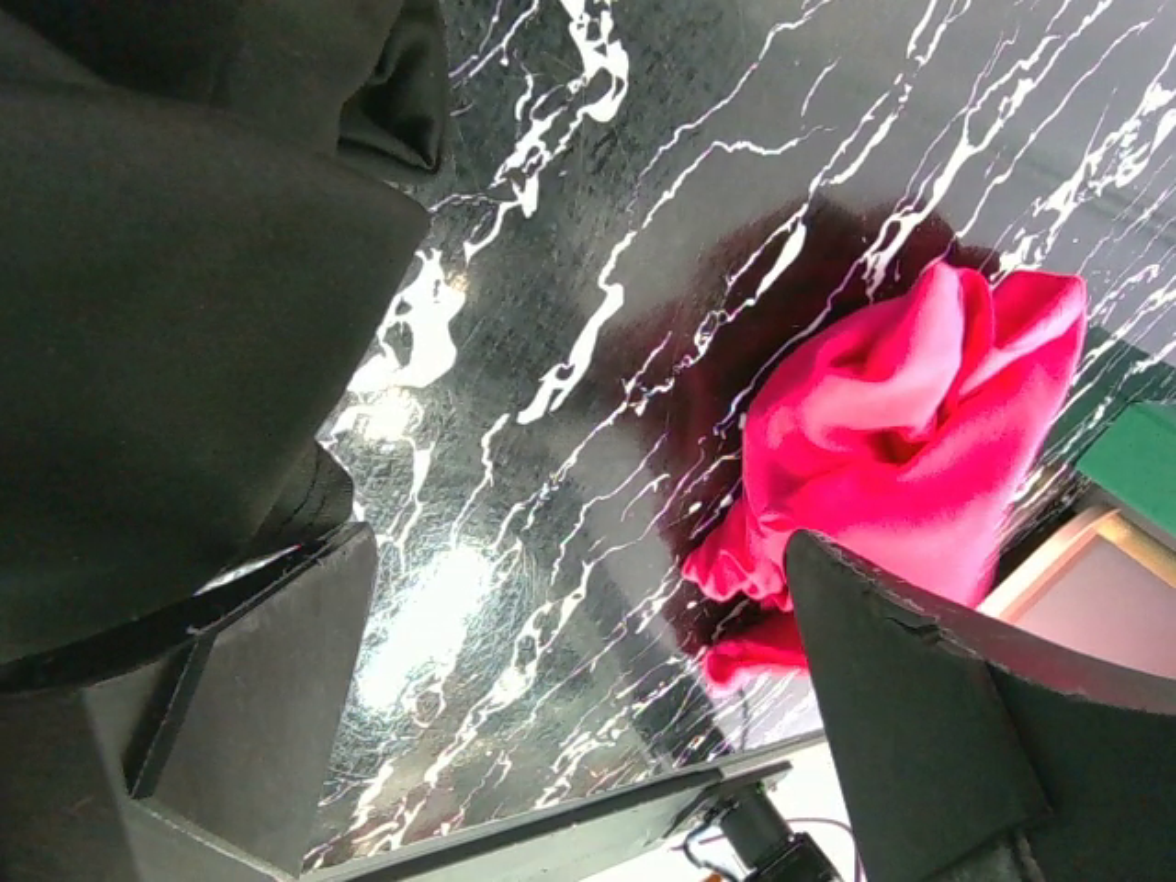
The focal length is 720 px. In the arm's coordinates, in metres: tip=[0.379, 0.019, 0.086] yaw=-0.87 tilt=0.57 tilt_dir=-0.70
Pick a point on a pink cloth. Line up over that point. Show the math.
Pink cloth: at (895, 432)
Where the gripper would land: (438, 356)
Offset right in the image ≈ 0.152 m
Offset up in the image ≈ -0.063 m
Image right, in the arm's axes = (cos(yaw), sin(yaw)) = (cos(-0.87), sin(-0.87)) = (0.645, -0.764)
Image up, in the arm's axes = (-sin(yaw), cos(yaw)) = (0.764, 0.645)
Move = offset right · image right + offset up · image up = 0.152 · (0.645, -0.764) + (-0.063) · (0.764, 0.645) = (0.050, -0.157) m
Target = tip + move = (0.379, 0.019) + (0.050, -0.157) = (0.429, -0.138) m
Length of the move = √(0.050² + (-0.157)²) = 0.165 m
Lined up to begin with (within 0.02 m)? 0.165 ≥ 0.02, so no
